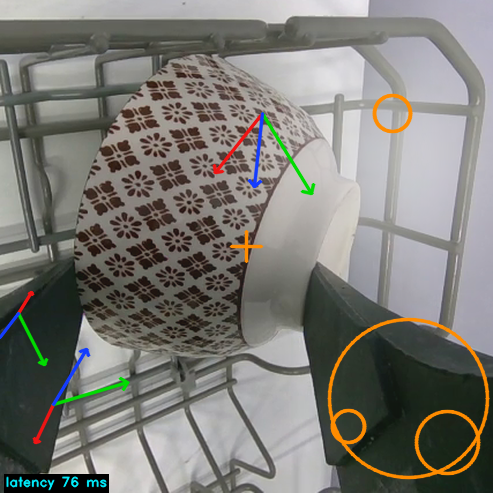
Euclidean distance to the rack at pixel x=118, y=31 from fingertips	8 centimetres
